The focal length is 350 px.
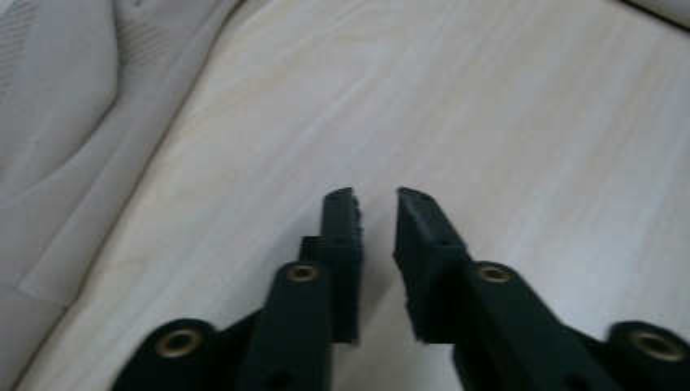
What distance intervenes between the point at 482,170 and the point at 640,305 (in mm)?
68

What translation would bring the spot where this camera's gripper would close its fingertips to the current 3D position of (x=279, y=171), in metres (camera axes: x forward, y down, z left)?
(0.021, -0.017, 0.035)

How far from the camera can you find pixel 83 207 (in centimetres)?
12.0

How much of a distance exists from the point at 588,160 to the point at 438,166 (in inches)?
2.40

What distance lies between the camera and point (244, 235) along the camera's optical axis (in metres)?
0.124

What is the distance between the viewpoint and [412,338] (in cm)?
11.1

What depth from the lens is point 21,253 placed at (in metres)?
0.110

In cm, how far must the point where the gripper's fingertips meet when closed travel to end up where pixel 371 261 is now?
1.7

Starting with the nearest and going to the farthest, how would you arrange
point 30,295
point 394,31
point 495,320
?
point 495,320 → point 30,295 → point 394,31

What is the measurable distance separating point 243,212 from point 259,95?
0.054 metres

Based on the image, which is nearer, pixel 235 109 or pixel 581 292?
pixel 581 292

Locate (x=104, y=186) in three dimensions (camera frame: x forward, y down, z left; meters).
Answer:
(0.124, -0.003, 0.085)

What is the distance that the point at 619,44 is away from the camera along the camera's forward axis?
0.169 metres

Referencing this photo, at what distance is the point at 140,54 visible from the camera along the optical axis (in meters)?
0.146

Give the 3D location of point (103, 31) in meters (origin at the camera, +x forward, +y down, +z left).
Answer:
(0.136, -0.063, 0.094)

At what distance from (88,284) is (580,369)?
0.441ft

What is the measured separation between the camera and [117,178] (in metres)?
0.126

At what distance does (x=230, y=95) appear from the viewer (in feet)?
0.490

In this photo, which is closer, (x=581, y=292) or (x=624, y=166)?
(x=581, y=292)

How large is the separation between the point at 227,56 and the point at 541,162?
0.141 m

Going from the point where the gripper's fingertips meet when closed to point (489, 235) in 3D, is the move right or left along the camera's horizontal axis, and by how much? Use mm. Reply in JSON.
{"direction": "right", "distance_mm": 42}

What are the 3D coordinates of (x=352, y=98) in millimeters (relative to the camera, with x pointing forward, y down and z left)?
(150, -41, -3)

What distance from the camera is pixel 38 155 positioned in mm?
122

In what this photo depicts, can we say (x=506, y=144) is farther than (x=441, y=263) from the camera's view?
Yes

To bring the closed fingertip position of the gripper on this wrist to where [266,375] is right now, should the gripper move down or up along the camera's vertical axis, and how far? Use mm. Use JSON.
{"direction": "down", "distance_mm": 17}

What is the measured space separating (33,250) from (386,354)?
0.116 meters

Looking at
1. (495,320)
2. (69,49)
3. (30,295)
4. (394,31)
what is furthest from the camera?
(394,31)
